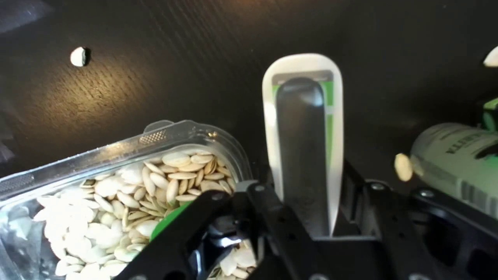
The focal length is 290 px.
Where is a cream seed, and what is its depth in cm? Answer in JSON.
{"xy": [403, 167], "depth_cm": 21.8}
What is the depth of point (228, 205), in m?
0.117
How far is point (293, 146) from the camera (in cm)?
14.3
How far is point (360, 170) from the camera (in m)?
0.222
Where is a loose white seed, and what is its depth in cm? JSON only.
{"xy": [79, 57], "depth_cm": 21.7}
